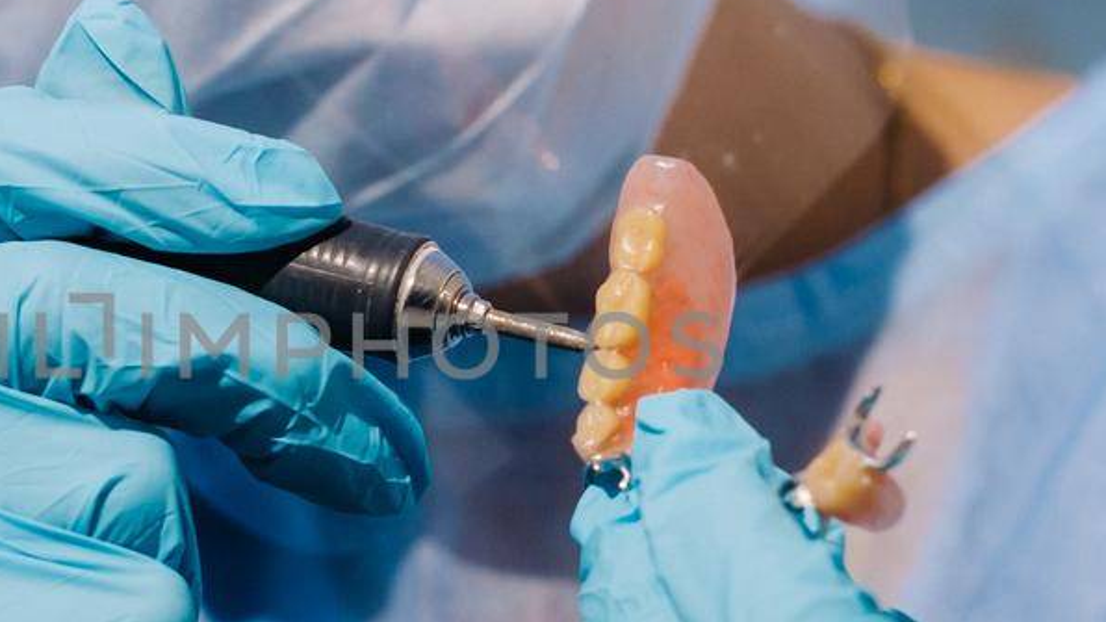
- Which sits further from the lens, the dental prosthesis with metal clasp near column 691, row 340 or the point at column 394, row 188?
- The point at column 394, row 188
- How far into the scene is the point at column 268, row 608, counting from the camera?
- 534 mm
- Estimate the camera's range to the point at column 1071, row 468.
- 518 mm
